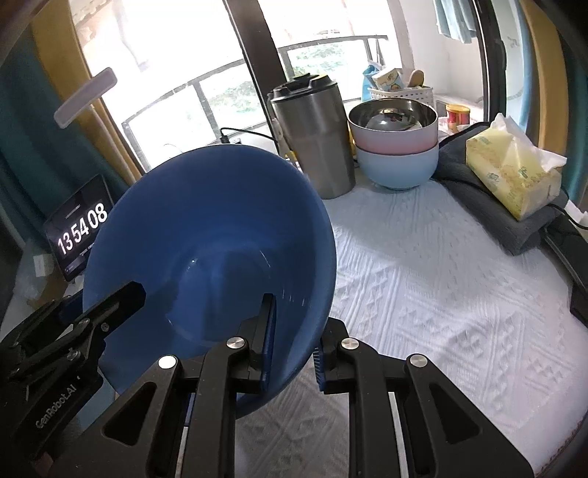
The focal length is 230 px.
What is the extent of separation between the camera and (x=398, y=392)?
61 mm

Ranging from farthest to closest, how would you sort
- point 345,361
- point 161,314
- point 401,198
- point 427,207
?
point 401,198
point 427,207
point 161,314
point 345,361

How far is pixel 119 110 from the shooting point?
1.317m

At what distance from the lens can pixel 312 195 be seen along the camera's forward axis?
10.6cm

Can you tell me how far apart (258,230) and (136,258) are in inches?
3.96

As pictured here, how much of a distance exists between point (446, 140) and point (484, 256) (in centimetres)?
18.9

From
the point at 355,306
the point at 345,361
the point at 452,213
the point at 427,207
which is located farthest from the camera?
the point at 427,207

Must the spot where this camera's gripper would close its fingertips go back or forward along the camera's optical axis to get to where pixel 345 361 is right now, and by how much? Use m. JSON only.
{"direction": "back", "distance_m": 0.056}

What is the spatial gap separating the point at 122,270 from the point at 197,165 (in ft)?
0.321

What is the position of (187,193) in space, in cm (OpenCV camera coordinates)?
(-7.8, -3.5, 15.4)

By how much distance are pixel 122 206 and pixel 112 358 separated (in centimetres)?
10.8

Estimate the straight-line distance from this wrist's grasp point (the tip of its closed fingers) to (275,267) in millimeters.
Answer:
29

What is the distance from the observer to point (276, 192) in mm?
135

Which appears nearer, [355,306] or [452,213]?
[355,306]

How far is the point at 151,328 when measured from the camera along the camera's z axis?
13.5cm

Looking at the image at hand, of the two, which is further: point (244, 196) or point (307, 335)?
point (244, 196)

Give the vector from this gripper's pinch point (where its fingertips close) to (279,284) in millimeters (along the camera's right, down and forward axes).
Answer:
(-9, -9, 13)

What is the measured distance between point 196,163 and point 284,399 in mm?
190

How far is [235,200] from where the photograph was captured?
157 mm

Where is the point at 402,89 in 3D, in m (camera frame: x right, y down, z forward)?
(0.187, -0.252, 0.283)

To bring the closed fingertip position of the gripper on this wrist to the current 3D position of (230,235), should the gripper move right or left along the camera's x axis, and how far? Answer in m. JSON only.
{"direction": "left", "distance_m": 0.047}

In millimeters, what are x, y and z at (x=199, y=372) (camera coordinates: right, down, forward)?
(-31, 45, 64)

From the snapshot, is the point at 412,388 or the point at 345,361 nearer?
the point at 412,388

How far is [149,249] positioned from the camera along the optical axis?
0.504ft

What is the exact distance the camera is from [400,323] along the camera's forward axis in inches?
6.41

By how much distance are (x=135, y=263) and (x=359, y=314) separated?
189 mm

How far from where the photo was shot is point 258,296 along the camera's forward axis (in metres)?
0.147
